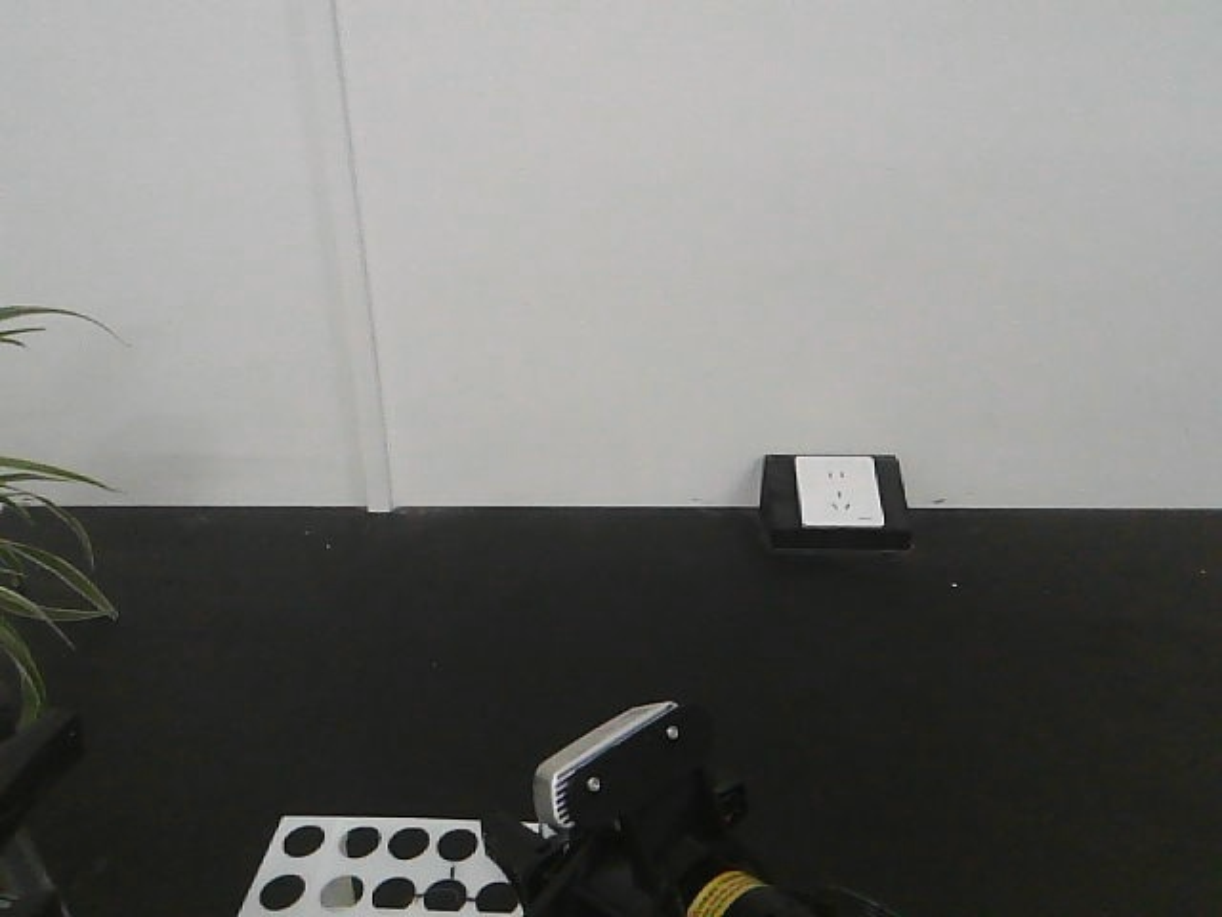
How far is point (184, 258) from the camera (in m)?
0.97
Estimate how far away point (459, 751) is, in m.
0.74
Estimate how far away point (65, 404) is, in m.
1.03
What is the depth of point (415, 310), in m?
0.98
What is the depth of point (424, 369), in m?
1.01
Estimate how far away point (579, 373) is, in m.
1.01
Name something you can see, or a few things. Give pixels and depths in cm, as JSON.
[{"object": "green potted plant", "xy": [35, 488], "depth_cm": 107.1}]
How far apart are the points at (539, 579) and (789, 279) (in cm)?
39.9
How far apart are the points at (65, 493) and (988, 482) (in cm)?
106.0
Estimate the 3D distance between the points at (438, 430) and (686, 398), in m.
0.28
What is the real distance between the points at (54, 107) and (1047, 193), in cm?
96.8
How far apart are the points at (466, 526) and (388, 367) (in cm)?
19.2
